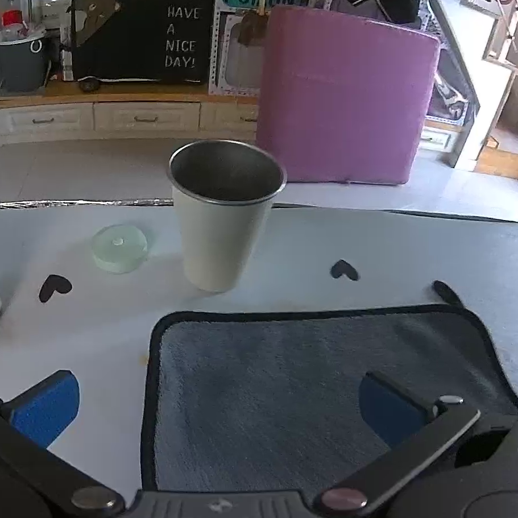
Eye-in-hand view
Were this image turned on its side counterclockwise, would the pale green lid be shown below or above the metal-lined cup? below
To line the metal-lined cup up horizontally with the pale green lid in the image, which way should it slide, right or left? left
